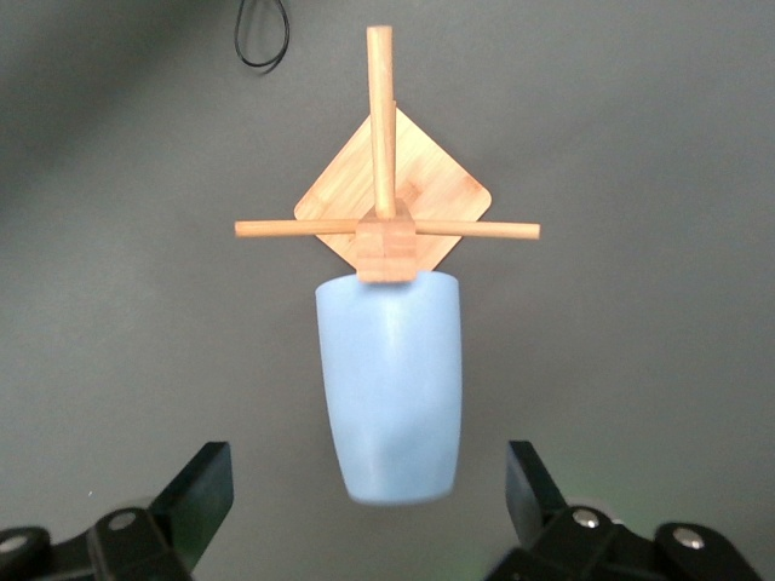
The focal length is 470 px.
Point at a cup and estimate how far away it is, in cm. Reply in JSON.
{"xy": [391, 356], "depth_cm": 22.0}
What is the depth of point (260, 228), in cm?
28.1
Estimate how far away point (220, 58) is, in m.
0.489
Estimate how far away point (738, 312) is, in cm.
54.9
